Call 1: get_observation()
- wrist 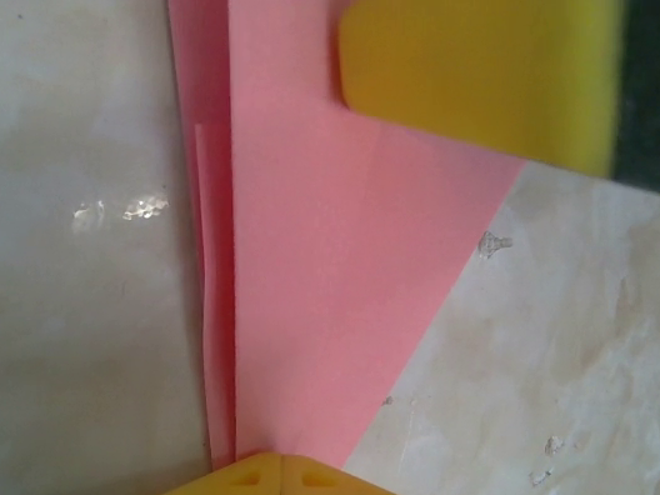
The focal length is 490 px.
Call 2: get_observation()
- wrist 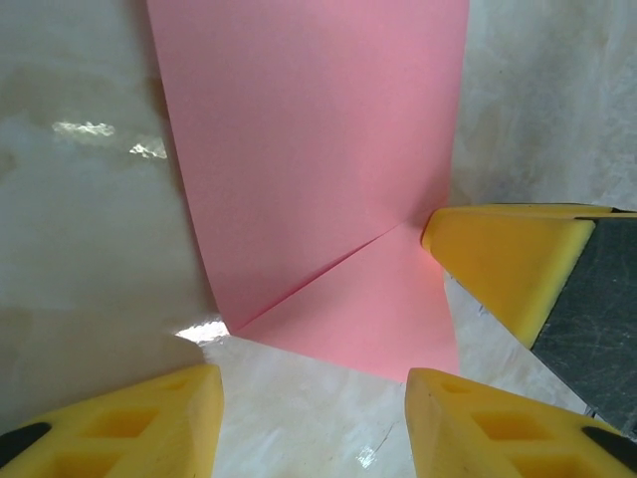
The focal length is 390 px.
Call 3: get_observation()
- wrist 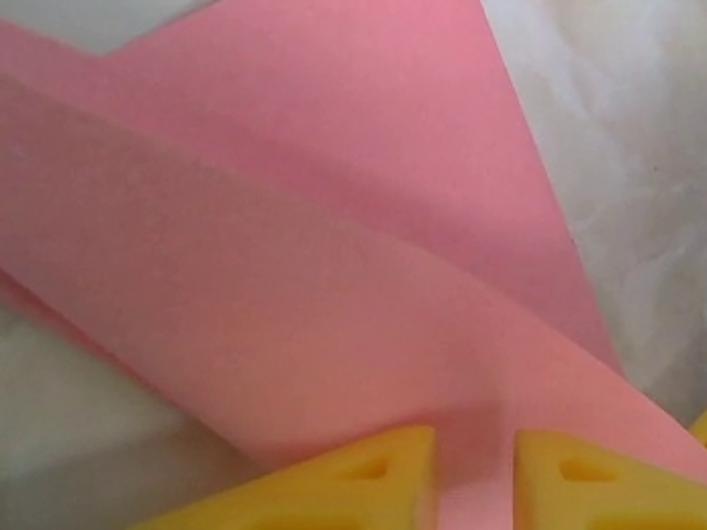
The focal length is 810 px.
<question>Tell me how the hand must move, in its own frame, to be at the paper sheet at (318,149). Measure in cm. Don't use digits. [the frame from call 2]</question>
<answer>Right by zero centimetres, up by five centimetres and forward by three centimetres</answer>
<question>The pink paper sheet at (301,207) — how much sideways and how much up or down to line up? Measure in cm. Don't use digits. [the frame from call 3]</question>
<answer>Left by two centimetres and up by three centimetres</answer>
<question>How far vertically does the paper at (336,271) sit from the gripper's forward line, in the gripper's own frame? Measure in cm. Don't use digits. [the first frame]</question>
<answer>Up by three centimetres</answer>
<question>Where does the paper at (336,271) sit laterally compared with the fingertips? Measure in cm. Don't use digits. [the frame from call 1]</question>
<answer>Right by one centimetre</answer>
